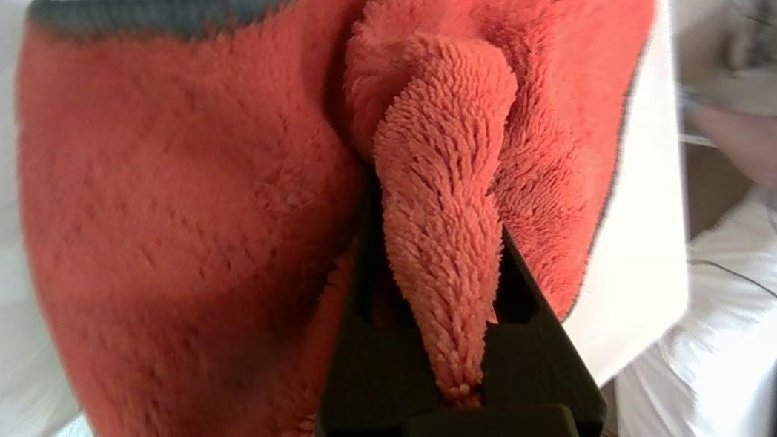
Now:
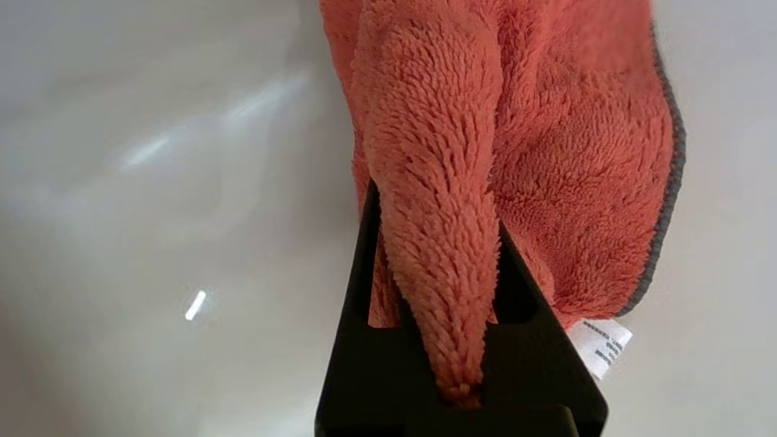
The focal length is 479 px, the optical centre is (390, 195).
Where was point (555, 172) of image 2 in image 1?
moved
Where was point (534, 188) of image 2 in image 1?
moved
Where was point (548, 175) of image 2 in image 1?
moved
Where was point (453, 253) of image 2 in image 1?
moved
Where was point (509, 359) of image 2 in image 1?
on the gripper
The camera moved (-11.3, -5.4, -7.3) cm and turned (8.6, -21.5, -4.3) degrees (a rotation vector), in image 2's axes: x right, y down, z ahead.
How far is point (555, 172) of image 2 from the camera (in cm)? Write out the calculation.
Same point in image 1: it moved, so can't triangulate
Depth by eye ≈ 15.1 cm
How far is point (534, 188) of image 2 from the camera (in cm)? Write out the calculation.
Same point in image 1: it moved, so can't triangulate
Depth by eye ≈ 15.1 cm
